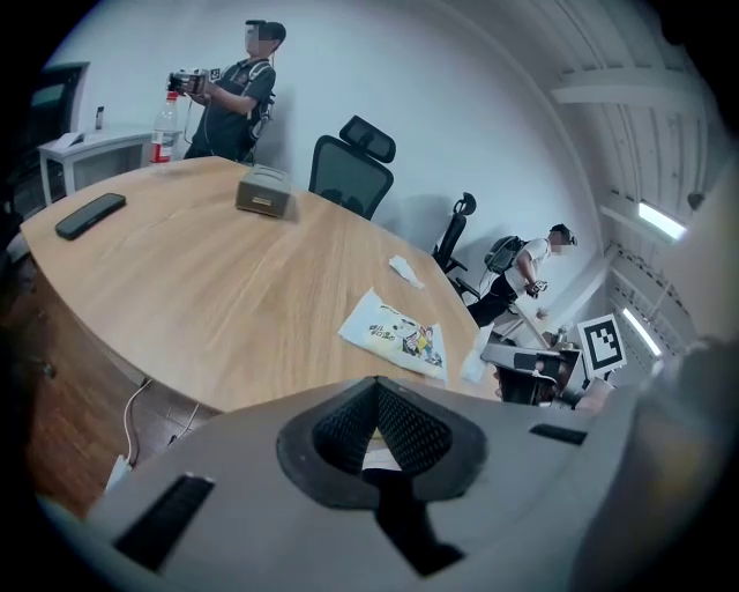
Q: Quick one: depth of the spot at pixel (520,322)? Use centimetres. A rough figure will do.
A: 264
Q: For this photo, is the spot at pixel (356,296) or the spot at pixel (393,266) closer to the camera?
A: spot at pixel (356,296)
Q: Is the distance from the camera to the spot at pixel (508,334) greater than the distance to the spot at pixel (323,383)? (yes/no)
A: Yes
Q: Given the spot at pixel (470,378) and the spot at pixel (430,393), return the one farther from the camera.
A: spot at pixel (470,378)
